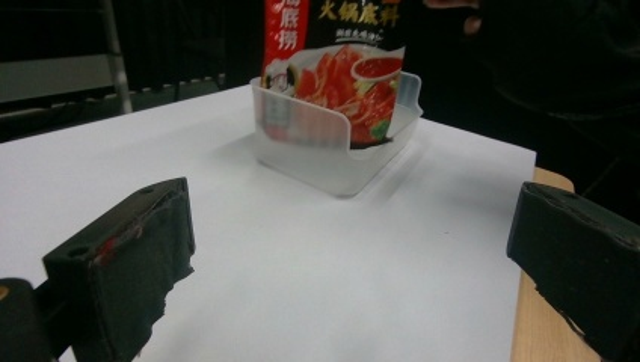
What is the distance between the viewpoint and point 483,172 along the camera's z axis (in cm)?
43.6

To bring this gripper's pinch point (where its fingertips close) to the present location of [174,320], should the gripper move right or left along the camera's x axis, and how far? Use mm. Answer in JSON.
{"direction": "left", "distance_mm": 101}

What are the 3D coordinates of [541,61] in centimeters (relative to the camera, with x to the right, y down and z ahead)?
(20.1, -11.0, 29.5)

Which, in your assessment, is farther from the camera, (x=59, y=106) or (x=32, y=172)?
(x=59, y=106)

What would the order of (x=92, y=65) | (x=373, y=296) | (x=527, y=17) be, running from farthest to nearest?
(x=92, y=65) → (x=527, y=17) → (x=373, y=296)

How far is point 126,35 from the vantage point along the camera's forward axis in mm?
2169

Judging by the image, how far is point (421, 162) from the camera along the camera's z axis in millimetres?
439

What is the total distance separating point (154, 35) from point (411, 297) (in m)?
2.665

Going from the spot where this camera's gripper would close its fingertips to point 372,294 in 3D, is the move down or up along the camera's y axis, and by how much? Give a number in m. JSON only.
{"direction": "down", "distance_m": 0.076}

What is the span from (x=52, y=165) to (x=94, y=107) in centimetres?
210.5

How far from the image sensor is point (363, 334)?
0.213 m

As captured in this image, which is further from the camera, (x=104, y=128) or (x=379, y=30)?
(x=104, y=128)

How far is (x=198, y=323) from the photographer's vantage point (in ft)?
0.672

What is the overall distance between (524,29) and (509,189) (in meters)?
0.195

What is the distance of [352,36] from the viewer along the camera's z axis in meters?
0.316

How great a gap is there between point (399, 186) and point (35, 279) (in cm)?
32.9

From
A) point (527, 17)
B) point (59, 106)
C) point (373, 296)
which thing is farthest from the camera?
point (59, 106)

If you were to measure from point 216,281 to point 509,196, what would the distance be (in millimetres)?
342

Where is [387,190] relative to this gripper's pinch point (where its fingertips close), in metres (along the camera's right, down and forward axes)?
(0.065, 0.003, 0.253)

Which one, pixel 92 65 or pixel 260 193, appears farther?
pixel 92 65

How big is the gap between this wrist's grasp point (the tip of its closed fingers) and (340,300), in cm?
14.3

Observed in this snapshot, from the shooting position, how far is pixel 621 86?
0.283 m

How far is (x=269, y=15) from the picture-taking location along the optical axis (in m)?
0.324

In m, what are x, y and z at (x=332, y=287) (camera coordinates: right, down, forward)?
(0.009, 0.079, 0.242)

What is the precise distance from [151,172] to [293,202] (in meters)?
0.153

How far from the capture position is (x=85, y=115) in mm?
1945

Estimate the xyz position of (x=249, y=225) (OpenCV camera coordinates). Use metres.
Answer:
(-0.062, 0.039, 0.289)
